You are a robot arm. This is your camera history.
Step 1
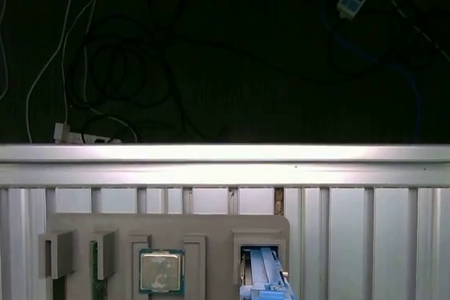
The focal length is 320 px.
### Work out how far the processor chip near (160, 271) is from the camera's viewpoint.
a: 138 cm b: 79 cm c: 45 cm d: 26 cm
d

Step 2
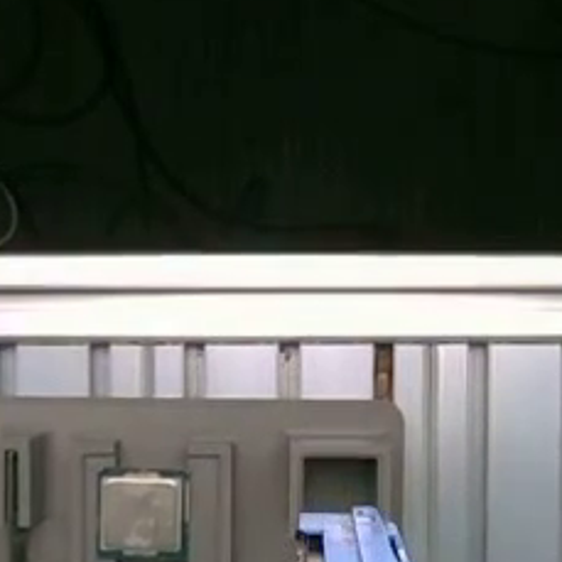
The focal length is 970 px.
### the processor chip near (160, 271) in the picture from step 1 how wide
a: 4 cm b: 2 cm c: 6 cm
a

